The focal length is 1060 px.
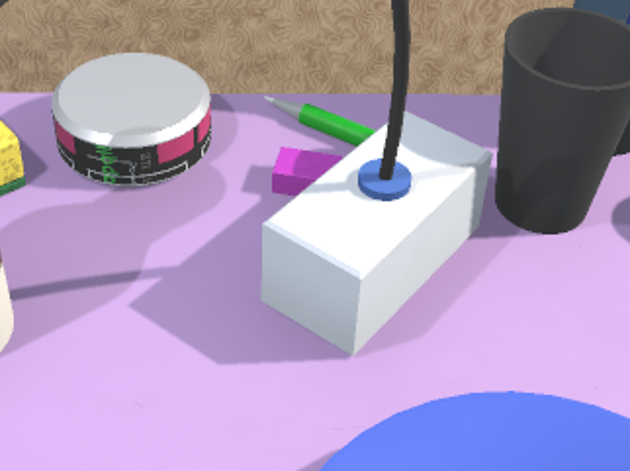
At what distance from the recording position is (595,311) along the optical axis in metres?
0.527

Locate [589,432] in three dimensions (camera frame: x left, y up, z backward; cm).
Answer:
(-11.7, -8.4, -45.1)

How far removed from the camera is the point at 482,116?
642 millimetres

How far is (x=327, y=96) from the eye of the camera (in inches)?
25.55

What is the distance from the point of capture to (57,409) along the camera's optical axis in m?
0.473

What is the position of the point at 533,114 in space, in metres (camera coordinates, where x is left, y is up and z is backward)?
(-0.106, 0.059, -0.512)

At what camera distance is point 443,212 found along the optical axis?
20.08 inches

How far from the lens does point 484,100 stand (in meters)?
0.654

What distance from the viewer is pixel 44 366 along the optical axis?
49.0 centimetres

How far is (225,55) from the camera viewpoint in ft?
3.130

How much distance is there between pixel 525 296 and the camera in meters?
0.533
